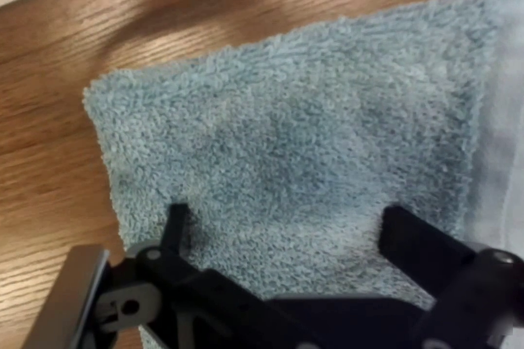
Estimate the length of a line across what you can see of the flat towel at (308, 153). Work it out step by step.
True size: about 17.5 cm
Endpoints: (103, 153), (516, 153)
Apparent size = 516 - 103 = 413 px
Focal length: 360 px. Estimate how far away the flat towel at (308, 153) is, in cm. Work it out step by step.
Depth = focal length * true size / apparent size = 360 * 17.5 / 413 = 15.3 cm
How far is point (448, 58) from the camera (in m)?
0.139
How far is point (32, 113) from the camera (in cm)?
16.3
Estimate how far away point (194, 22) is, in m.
0.147
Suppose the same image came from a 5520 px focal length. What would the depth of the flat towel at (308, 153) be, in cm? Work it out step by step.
Depth = focal length * true size / apparent size = 5520 * 17.5 / 413 = 233.9 cm
